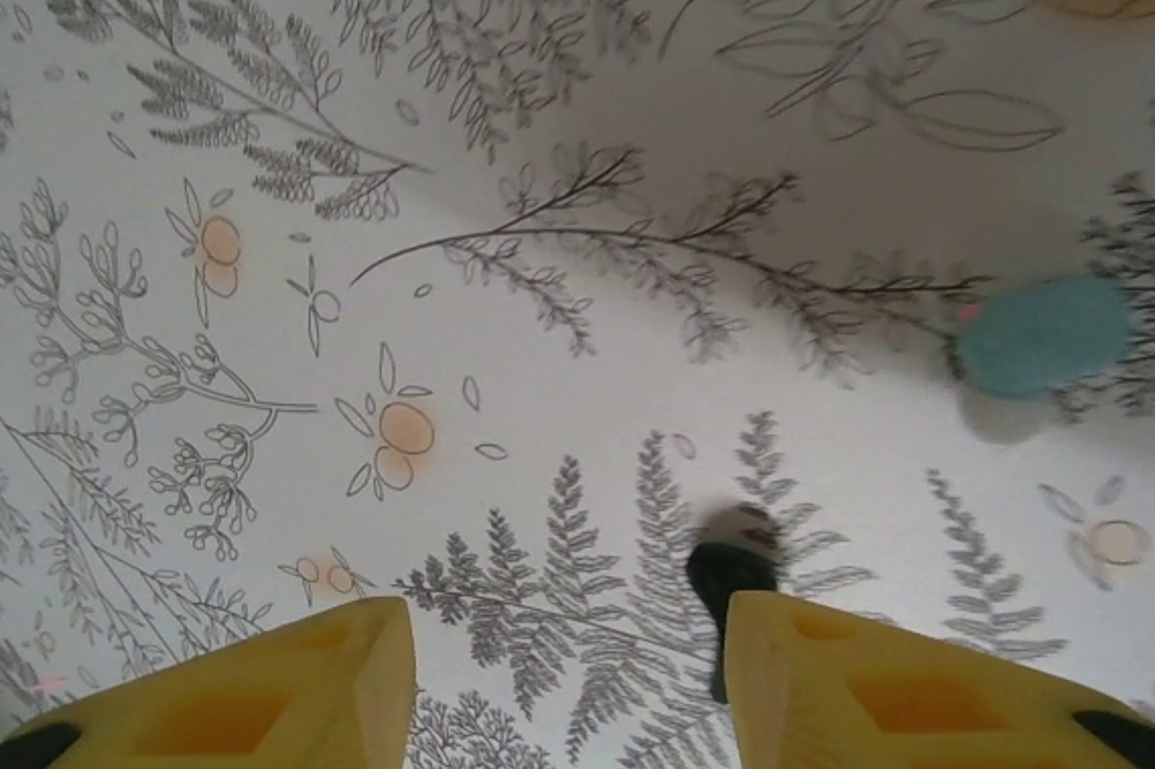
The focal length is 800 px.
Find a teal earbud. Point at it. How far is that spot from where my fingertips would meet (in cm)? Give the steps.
Where the fingertips would meet: pixel (570, 629), depth ~ 9.3 cm
Teal earbud: pixel (1042, 335), depth ~ 10.9 cm
Forward = object depth - fingertip depth = 10.9 - 9.3 = 1.6 cm
Right of the fingertips ~ 6.6 cm
Down from the fingertips ~ -3.5 cm
Total distance = sqrt(forward**2 + right**2 + down**2) = sqrt(1.6**2 + 6.6**2 + (-3.5)**2) = 7.6 cm
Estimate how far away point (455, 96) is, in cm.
14.5
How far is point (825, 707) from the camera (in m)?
0.06
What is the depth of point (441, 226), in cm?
15.1
